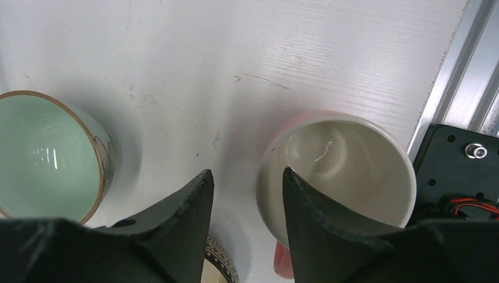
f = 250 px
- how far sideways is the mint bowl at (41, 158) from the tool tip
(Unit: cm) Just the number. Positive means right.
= -19.6
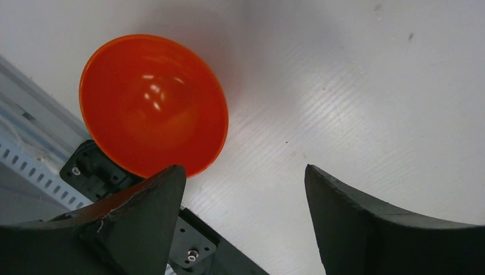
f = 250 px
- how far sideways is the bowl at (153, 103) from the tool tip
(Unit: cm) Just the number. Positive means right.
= -8.4
